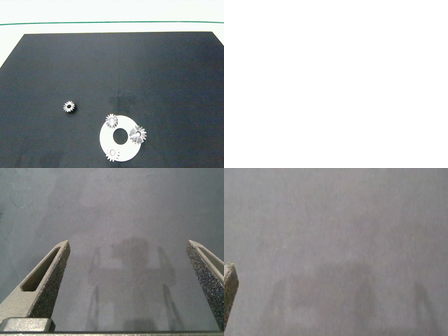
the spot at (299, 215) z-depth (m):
0.288
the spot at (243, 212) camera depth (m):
0.289
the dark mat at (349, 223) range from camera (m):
0.283
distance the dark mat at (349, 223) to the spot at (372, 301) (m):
0.071
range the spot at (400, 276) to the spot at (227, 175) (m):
0.177
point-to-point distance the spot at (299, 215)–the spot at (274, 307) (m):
0.083
